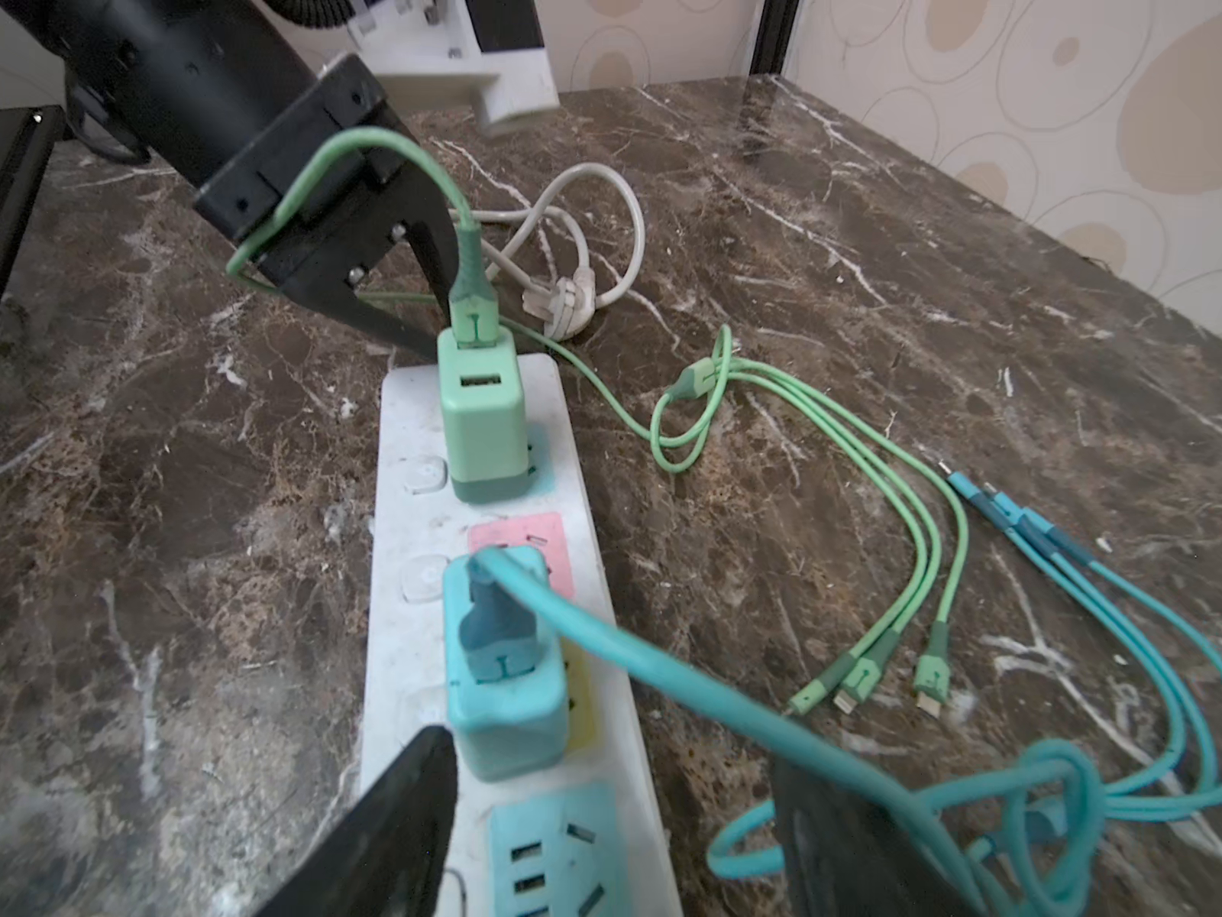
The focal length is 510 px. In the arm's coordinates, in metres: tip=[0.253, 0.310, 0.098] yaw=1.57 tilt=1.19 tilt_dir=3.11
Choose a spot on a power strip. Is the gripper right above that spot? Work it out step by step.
Power strip: pixel (429, 526)
Spot straight below the gripper: (597, 808)
Gap right in the image ≈ -0.063 m
Gap up in the image ≈ 0.078 m
Image right, in the arm's axes = (cos(yaw), sin(yaw)) = (cos(1.57), sin(1.57)) = (0.001, 1.000)
Image up, in the arm's axes = (-sin(yaw), cos(yaw)) = (-1.000, 0.001)
Move = gap right * image right + gap up * image up = -0.063 * (0.001, 1.000) + 0.078 * (-1.000, 0.001) = (-0.078, -0.063) m
Target = tip + move = (0.253, 0.310) + (-0.078, -0.063) = (0.175, 0.247) m
Distance to move = sqrt((-0.078)^2 + (-0.063)^2) = 0.100 m
Lined up (within 0.02 m)? 0.100 >= 0.02, so no
